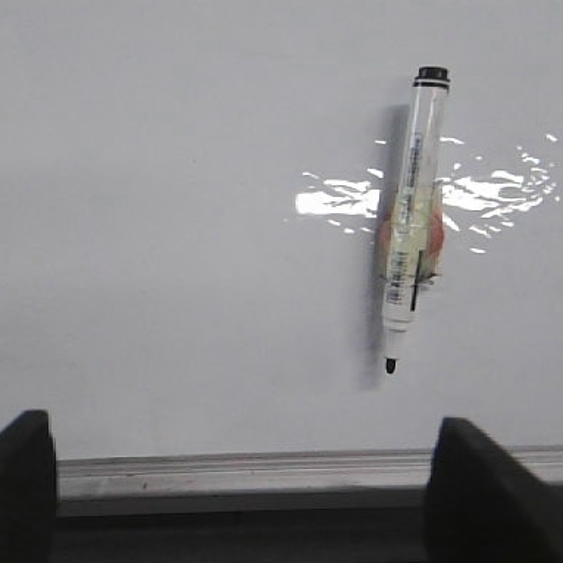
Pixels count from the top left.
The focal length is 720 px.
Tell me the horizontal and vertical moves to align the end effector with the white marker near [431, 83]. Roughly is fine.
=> Right 0.08m, up 0.03m.
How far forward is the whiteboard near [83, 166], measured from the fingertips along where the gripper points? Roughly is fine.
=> 0.24m.
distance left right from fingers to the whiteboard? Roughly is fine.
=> Left 0.07m.
